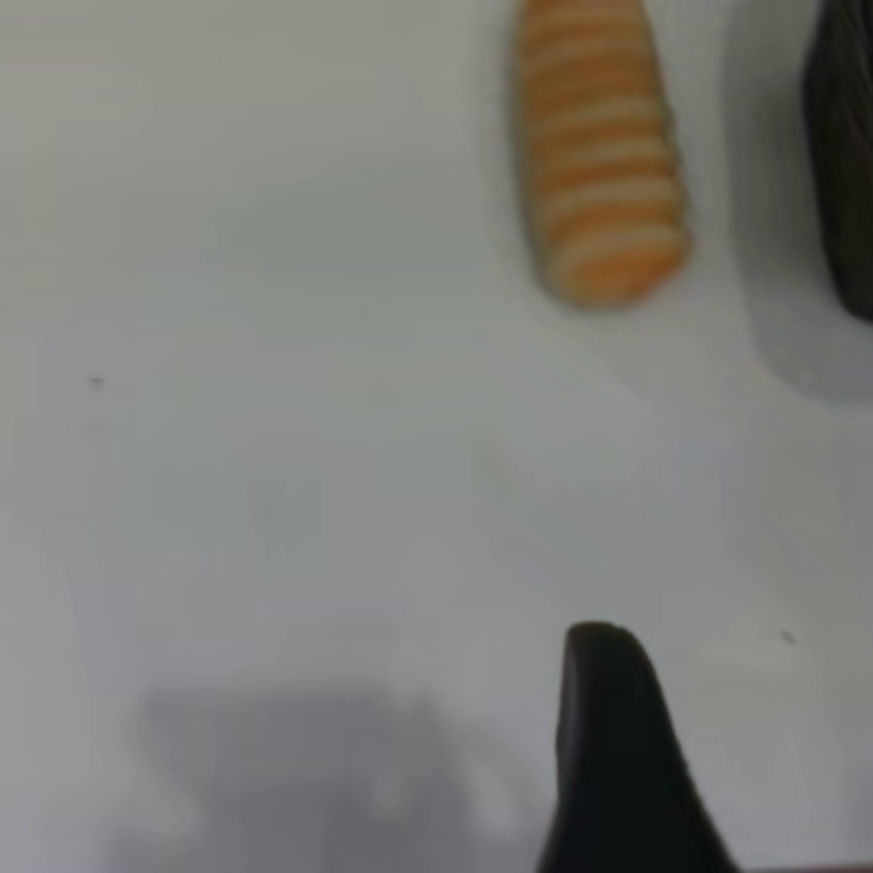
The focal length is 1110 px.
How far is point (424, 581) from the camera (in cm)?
45.1
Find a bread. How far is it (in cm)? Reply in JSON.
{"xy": [602, 190], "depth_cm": 45.2}
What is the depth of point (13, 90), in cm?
49.7
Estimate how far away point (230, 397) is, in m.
0.466
